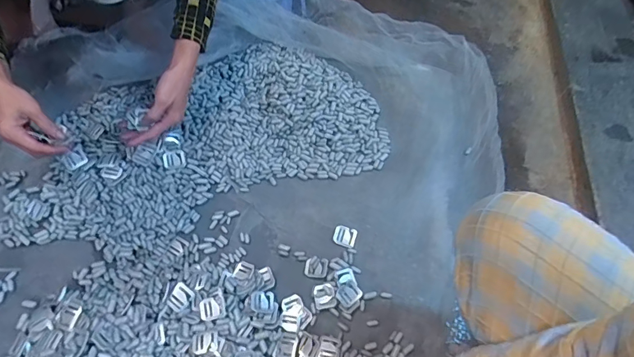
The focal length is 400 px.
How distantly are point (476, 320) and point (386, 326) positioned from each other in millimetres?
225

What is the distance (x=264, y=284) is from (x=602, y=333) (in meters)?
0.427

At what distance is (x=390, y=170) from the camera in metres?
0.706

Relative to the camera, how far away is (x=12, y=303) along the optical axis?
1.907 ft

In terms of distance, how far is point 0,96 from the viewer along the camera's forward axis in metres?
0.590

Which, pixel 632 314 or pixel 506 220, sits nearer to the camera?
pixel 632 314

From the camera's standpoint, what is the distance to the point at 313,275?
61.7 centimetres

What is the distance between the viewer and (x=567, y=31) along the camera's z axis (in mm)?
1073

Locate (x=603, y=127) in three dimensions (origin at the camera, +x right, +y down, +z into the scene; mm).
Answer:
(648, -116, 904)

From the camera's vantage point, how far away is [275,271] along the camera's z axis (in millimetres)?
623

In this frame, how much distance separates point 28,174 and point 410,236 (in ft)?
2.144

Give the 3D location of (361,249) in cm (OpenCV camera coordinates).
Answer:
(7.0, 11.3, 63.9)

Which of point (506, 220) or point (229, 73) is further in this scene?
point (229, 73)

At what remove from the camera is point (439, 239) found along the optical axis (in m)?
0.637

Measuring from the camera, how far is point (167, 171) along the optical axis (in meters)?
0.682

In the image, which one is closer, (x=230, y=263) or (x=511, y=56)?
(x=230, y=263)

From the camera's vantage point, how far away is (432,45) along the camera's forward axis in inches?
32.24

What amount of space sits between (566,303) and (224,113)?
591 mm

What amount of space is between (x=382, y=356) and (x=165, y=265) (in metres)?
0.349

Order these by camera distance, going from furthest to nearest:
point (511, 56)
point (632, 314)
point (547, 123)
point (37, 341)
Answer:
point (511, 56) > point (547, 123) > point (37, 341) > point (632, 314)

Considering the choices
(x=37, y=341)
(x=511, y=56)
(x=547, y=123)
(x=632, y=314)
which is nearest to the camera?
(x=632, y=314)

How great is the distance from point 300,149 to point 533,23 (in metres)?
0.867

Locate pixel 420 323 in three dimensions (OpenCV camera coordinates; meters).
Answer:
(0.150, 0.209, 0.581)
